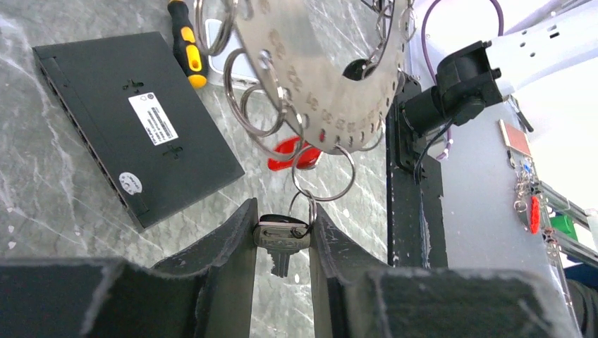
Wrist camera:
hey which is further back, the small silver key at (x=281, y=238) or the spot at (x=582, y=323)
the spot at (x=582, y=323)
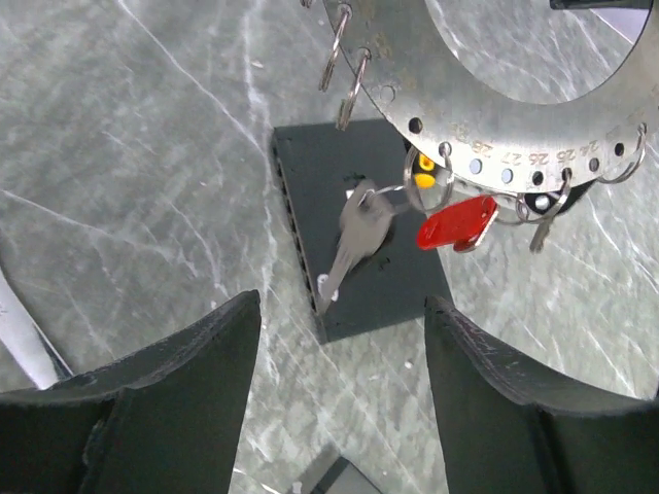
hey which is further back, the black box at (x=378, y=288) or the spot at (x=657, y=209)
the spot at (x=657, y=209)
